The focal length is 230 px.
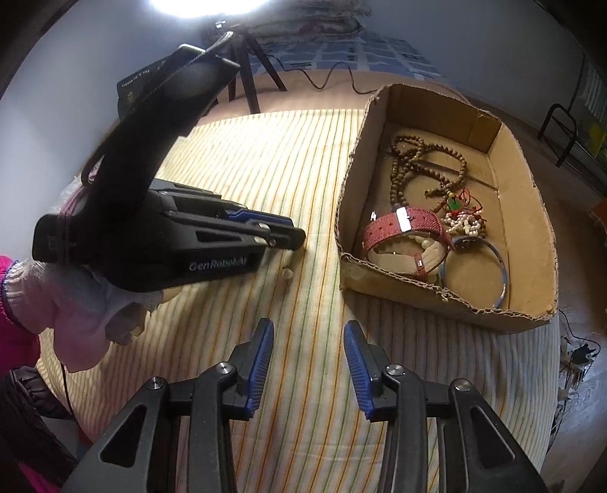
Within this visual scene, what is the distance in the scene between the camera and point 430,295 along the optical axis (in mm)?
114

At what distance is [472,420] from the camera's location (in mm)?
49

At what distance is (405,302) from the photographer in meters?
0.15

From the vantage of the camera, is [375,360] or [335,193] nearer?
[375,360]

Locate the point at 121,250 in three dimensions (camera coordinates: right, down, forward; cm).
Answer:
(-6.9, -0.5, 6.7)

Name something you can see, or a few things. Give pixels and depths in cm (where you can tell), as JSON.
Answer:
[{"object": "wooden bead necklace", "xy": [417, 159]}, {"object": "box", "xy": [417, 292], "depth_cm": 11.8}, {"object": "black case", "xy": [140, 87]}, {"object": "metal bangle", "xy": [502, 265]}, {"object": "red woven band", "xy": [402, 223]}, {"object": "tripod", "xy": [246, 76], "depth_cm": 27.8}]

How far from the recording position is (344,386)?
0.14 meters

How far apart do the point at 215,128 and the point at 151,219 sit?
1.007 feet

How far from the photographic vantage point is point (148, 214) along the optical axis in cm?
8.4

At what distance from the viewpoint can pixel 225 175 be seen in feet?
0.81

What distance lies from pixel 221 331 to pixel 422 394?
0.496 feet

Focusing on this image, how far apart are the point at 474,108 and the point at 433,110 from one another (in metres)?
0.06

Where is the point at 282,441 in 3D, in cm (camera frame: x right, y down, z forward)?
(-1.6, 12.5, 12.8)

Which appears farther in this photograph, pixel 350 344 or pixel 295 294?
pixel 295 294

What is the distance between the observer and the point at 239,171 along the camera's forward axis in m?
0.25

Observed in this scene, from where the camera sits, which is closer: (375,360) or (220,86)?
(220,86)

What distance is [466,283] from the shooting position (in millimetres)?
159

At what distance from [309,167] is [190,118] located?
183 millimetres
